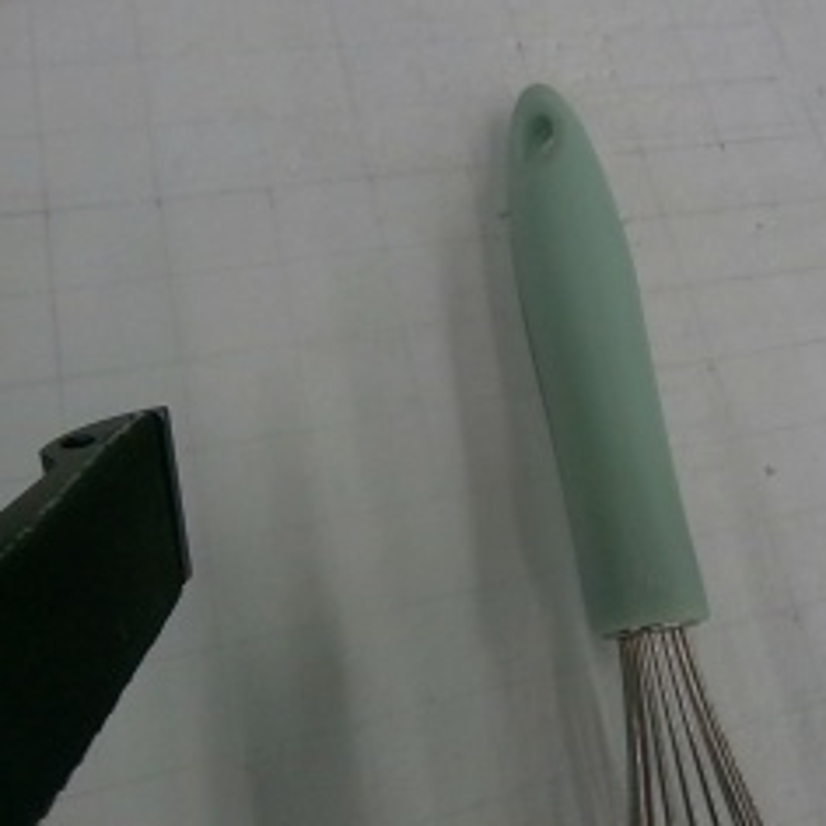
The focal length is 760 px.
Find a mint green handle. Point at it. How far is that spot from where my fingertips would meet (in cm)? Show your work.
Where the fingertips would meet: at (518, 449), depth ≈ 11.2 cm
Mint green handle: at (568, 243), depth ≈ 15.7 cm
Ahead = object depth - fingertip depth = 15.7 - 11.2 = 4.5 cm
Right of the fingertips ≈ 1.4 cm
Down from the fingertips ≈ -4.0 cm
Distance = √(ahead² + right² + down²) = √(4.5² + 1.4² + (-4.0)²) = 6.2 cm
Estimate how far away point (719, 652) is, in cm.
15.8
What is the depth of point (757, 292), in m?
0.188
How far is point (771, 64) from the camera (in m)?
0.214
